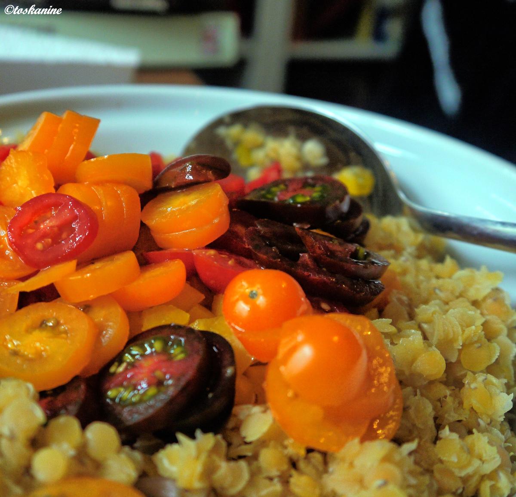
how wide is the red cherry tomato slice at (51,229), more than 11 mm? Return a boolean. true
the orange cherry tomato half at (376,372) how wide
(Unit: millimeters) 25 mm
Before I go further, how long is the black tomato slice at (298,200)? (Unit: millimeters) 36 mm
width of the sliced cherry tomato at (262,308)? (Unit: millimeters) 22 mm
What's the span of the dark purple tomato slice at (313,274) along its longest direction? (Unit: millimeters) 39 mm
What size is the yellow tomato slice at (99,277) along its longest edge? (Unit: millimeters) 22 mm
